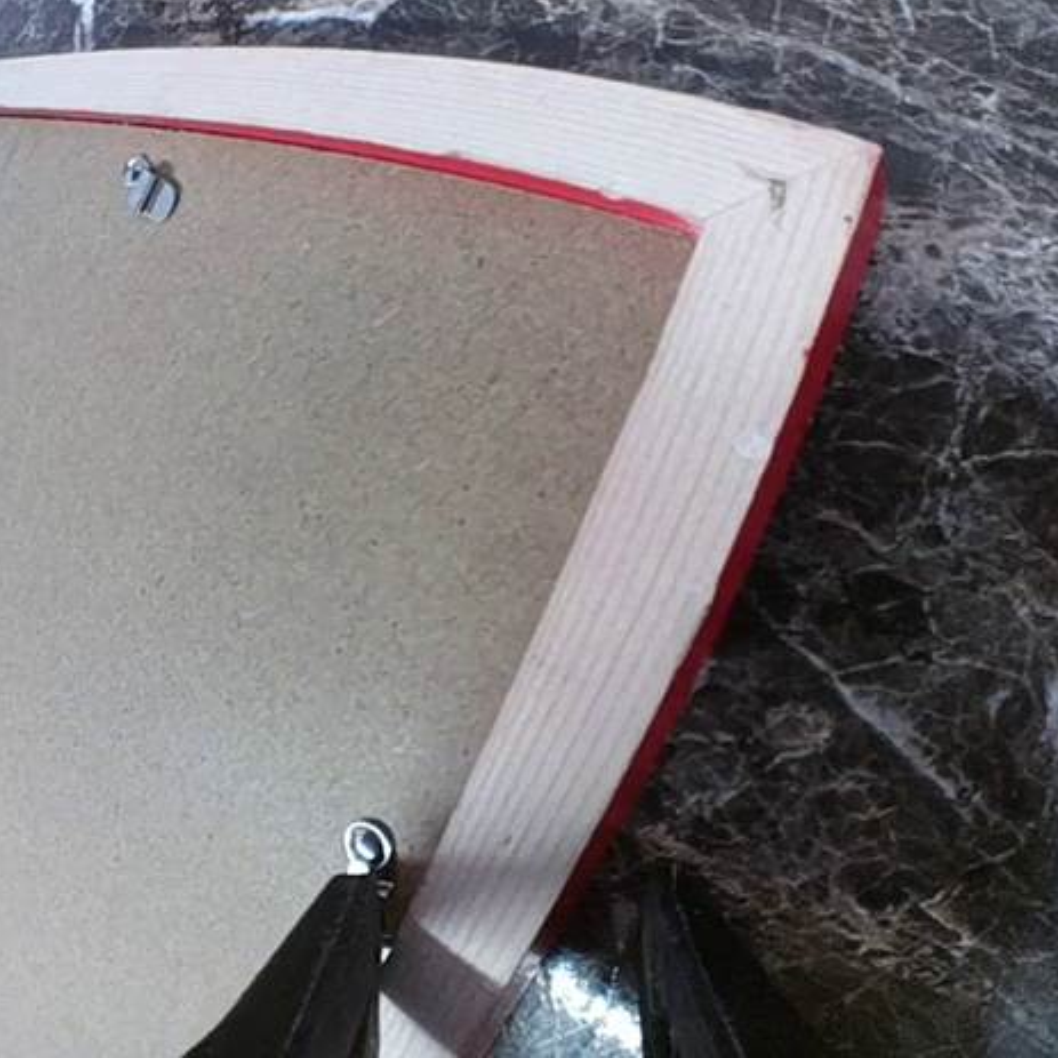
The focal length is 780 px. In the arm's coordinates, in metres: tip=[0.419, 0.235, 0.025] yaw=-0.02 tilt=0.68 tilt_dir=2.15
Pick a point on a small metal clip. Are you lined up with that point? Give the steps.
Small metal clip: at (151, 190)
Spot straight below the gripper: (512, 908)
Error right in the picture ≈ -0.078 m
Error up in the picture ≈ 0.120 m
Picture right, in the arm's axes = (cos(yaw), sin(yaw)) = (cos(-0.02), sin(-0.02)) = (1.000, -0.020)
Picture up, in the arm's axes = (-sin(yaw), cos(yaw)) = (0.020, 1.000)
Move = error right * picture right + error up * picture up = -0.078 * (1.000, -0.020) + 0.120 * (0.020, 1.000) = (-0.076, 0.122) m
Goal = tip + move = (0.419, 0.235) + (-0.076, 0.122) = (0.343, 0.357) m
Distance to move = sqrt((-0.076)^2 + 0.122^2) = 0.144 m
Lined up (within 0.02 m)? 0.144 >= 0.02, so no
